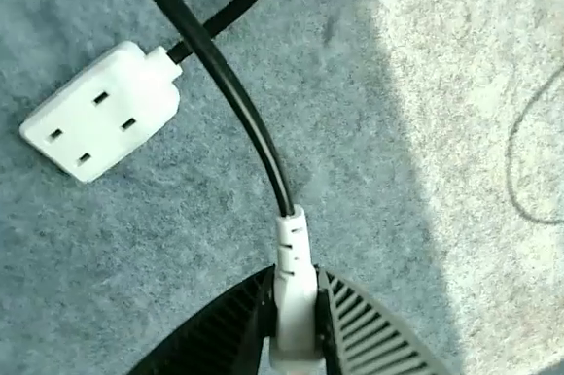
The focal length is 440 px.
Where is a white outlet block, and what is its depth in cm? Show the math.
Location: (100, 108)
Edges: (50, 158), (171, 59)
Span in the image = sqrt((171 - 50)^2 + (158 - 59)^2) = 156 px
Physical span: about 5.6 cm
Depth = focal length * physical span / span in the image = 440 * 5.6 / 156 = 15.8 cm
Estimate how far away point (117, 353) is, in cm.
22.6
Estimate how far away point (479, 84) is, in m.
0.206
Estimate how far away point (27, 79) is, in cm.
16.2
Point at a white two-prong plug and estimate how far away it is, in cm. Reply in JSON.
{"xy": [293, 296], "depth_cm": 11.8}
